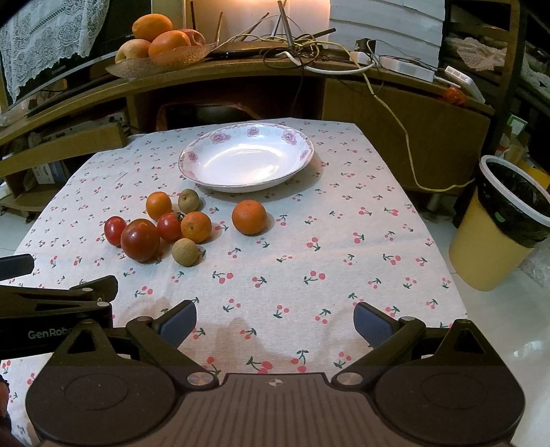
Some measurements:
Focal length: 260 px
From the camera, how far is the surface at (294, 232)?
The camera is 0.262 m from the surface at (294, 232).
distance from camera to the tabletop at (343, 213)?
About 0.278 m from the camera.
